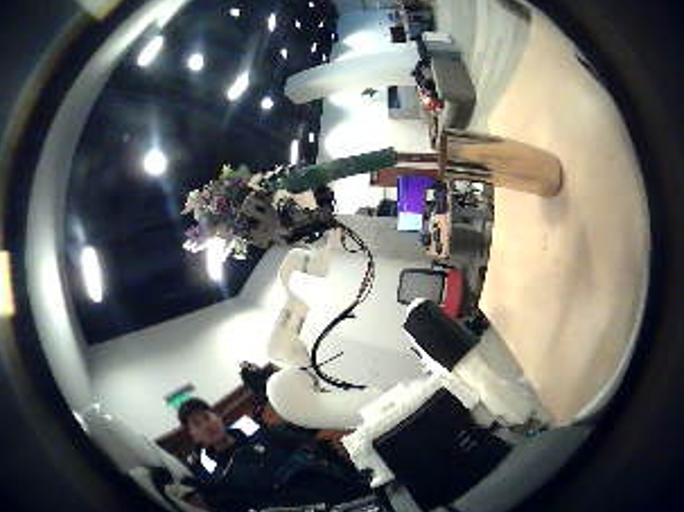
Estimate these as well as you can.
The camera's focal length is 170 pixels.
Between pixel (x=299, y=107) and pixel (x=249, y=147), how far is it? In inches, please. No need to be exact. 80 in or so.
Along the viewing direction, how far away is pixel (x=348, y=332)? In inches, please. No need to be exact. 85 in from the camera.
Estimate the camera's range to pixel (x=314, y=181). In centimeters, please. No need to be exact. It's about 28 cm away.
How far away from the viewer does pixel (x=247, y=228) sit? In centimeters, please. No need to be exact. 25 cm from the camera.
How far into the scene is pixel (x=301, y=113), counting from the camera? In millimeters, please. Pixel (x=301, y=113) sits about 3564 mm away.
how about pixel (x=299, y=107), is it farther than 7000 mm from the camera no
